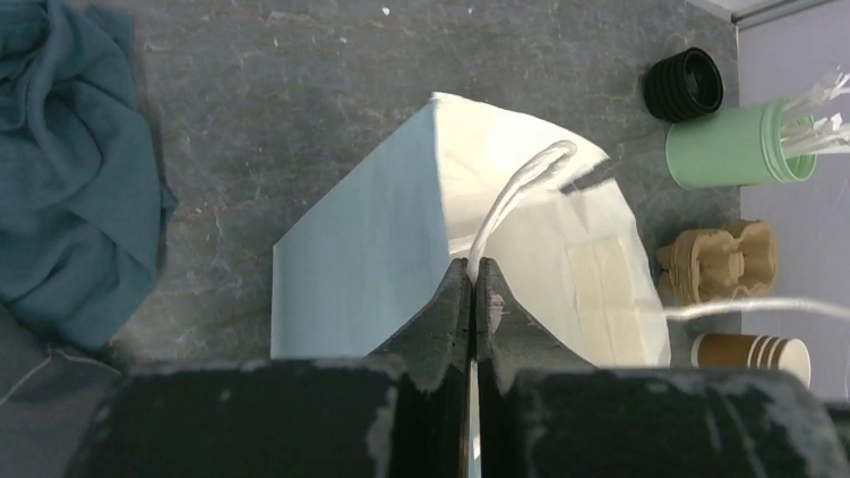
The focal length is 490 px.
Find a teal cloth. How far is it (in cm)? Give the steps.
Pixel: (84, 205)
Opposite edges: (84, 11), (84, 348)
Size in the image = 348 - 11 = 337 px
Physical size ~ 21.0 cm
Distance = focal length * physical size / size in the image = 490 * 21.0 / 337 = 30.5 cm
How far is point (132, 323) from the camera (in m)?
0.349
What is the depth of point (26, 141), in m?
0.273
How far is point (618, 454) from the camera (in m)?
0.030
